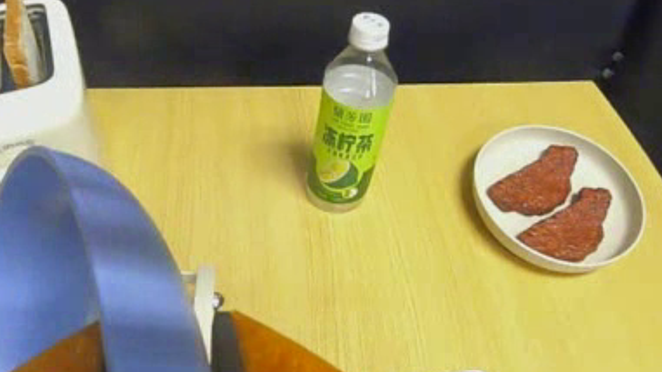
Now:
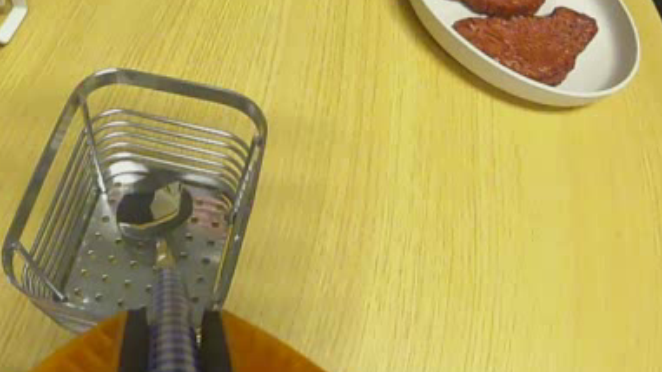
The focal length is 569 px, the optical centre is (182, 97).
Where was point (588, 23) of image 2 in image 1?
[603, 193]
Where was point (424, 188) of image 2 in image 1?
[541, 363]
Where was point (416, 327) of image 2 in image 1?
out of view
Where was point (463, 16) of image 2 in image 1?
[524, 226]
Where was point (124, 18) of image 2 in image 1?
[300, 303]
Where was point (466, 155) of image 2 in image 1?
[557, 331]
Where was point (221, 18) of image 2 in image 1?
[370, 284]
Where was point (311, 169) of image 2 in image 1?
out of view
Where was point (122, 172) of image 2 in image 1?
out of view
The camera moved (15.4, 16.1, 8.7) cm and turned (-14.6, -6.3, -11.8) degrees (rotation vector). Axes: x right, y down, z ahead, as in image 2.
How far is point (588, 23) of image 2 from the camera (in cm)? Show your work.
Match in image 1: (603, 193)
Lens distortion: too large to triangulate
Depth by eye ≈ 35.5 cm
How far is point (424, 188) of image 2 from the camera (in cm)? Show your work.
Match in image 1: (541, 363)
Lens distortion: too large to triangulate
Depth by eye ≈ 29.3 cm
